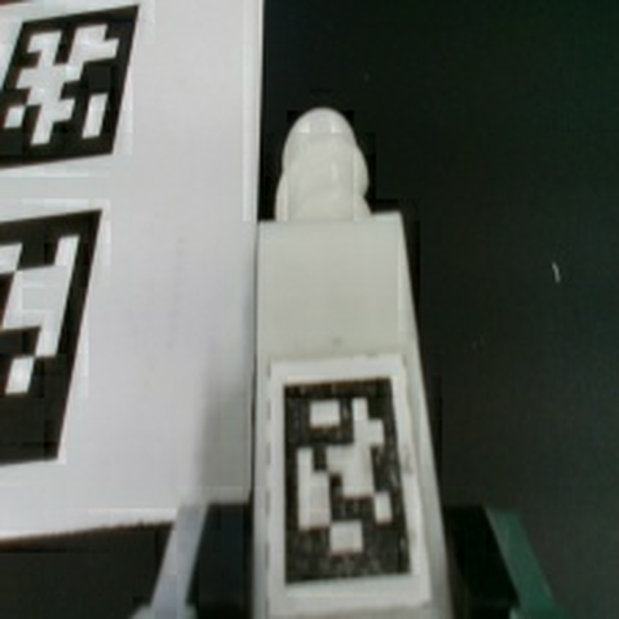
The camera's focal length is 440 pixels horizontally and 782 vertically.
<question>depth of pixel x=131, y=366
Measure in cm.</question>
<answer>11.8 cm</answer>
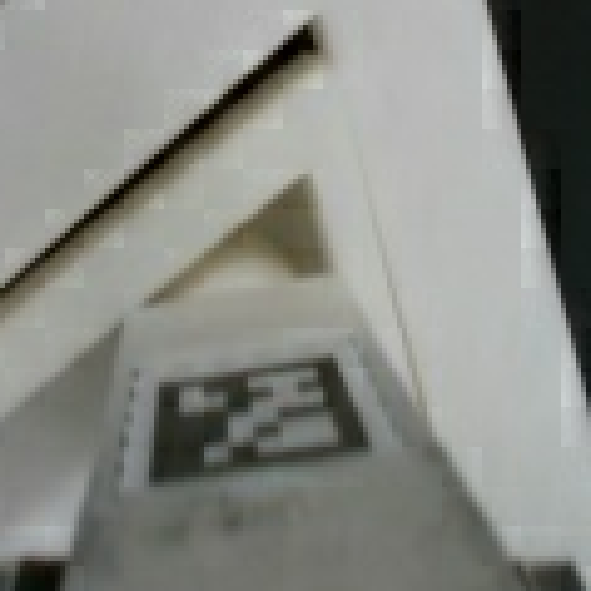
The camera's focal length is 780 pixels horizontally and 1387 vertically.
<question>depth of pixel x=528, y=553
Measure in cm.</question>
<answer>11.9 cm</answer>
